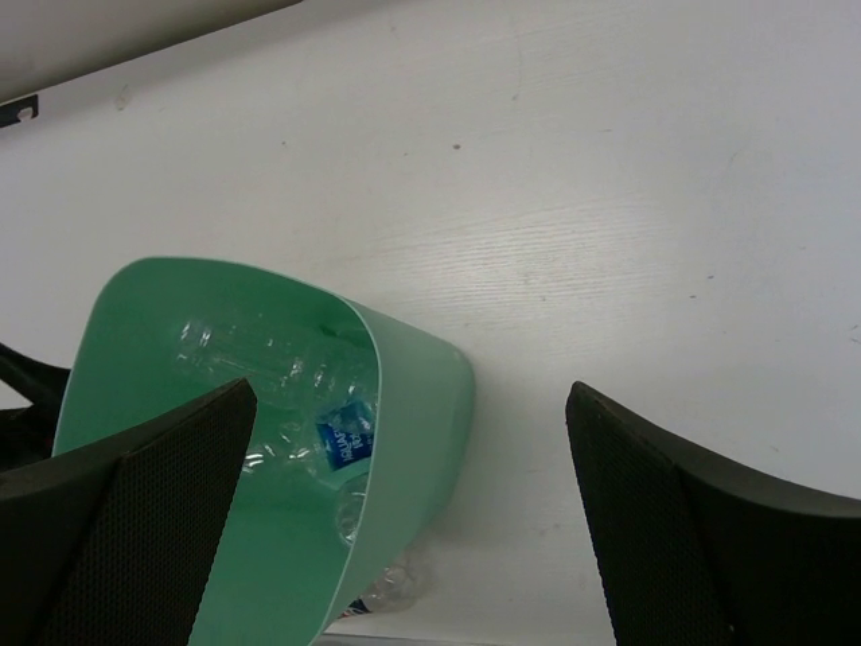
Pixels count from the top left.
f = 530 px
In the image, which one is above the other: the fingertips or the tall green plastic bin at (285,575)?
the fingertips
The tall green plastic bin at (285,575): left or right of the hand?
left
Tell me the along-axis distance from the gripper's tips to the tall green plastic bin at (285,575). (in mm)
about 15 millimetres
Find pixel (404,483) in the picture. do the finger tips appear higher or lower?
higher
